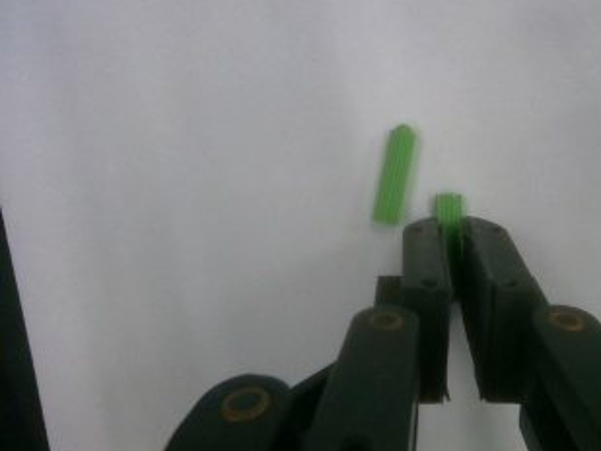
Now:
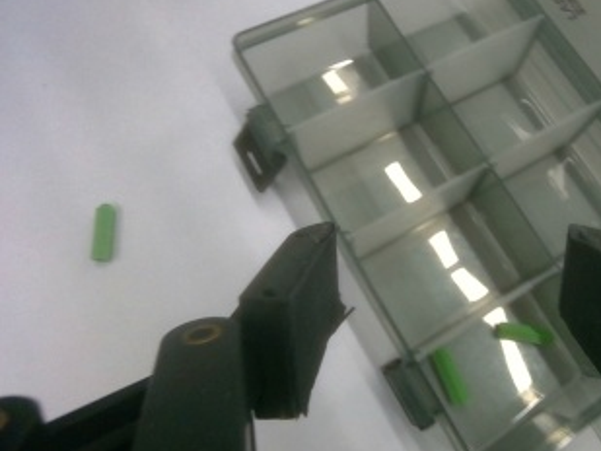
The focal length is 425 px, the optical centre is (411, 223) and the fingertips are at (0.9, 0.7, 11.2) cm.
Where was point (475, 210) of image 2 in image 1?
out of view
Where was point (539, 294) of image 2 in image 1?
out of view
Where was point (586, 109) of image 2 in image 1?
out of view
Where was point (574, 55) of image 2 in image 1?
out of view
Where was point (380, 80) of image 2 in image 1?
out of view
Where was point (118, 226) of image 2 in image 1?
[413, 166]
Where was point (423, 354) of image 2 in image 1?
out of view
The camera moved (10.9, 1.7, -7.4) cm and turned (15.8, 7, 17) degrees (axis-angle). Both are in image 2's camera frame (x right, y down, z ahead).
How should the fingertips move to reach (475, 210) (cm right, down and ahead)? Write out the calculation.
Match in image 1: out of view, so can't triangulate
Depth ≈ 19.9 cm
Right of the camera = (x - centre x) * depth / focal length = (475 - 411) * 19.9 / 425 = 3.0 cm
Down from the camera = (y - centre y) * depth / focal length = (210 - 223) * 19.9 / 425 = -0.6 cm
From the fingertips = (right, down, depth) - fingertips = (3.0, -0.6, 19.9) - (0.9, 0.7, 11.2) = (2.1, -1.3, 8.7) cm
Between the fingers? no
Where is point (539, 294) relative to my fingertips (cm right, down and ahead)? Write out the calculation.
Match in image 1: out of view, so can't triangulate
Depth ≈ 18.3 cm
Right of the camera = (x - centre x) * depth / focal length = (539 - 411) * 18.3 / 425 = 5.5 cm
Down from the camera = (y - centre y) * depth / focal length = (294 - 223) * 18.3 / 425 = 3.1 cm
From the fingertips = (right, down, depth) - fingertips = (5.5, 3.1, 18.3) - (0.9, 0.7, 11.2) = (4.6, 2.4, 7.1) cm
Between the fingers? no
